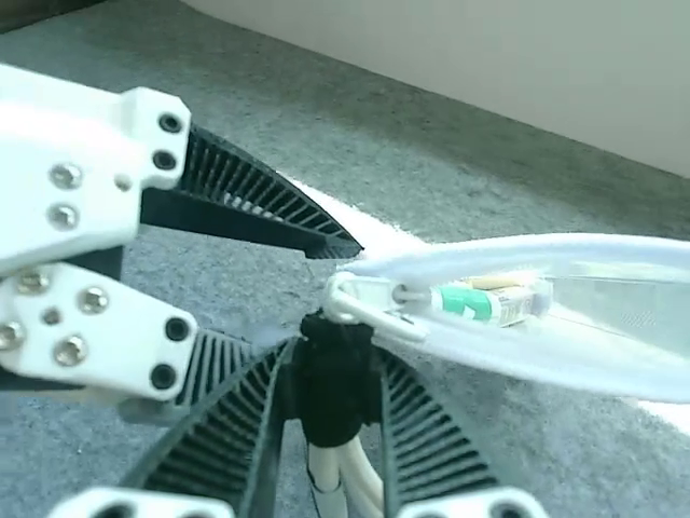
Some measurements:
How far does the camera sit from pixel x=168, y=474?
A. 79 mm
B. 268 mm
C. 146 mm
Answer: A
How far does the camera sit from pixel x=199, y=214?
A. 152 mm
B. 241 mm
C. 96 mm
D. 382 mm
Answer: A
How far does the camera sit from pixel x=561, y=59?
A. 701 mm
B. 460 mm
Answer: B
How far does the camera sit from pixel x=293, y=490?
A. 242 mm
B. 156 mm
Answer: A
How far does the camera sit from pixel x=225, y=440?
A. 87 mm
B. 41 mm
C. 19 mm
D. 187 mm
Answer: A
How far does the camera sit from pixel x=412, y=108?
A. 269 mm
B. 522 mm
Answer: B
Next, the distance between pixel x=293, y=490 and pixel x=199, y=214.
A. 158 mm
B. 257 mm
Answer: A
